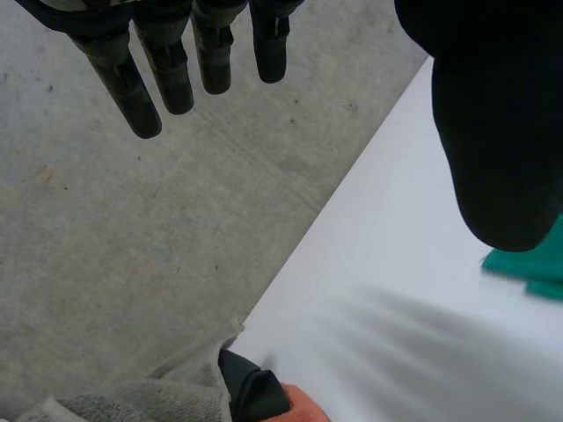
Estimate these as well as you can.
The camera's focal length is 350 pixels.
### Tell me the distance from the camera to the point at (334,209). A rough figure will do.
625 millimeters.

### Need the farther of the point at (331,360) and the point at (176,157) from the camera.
The point at (176,157).

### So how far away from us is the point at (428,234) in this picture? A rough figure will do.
348 millimeters.

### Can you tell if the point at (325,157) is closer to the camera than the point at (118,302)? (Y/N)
N.

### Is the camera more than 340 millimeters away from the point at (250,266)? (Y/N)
Y.

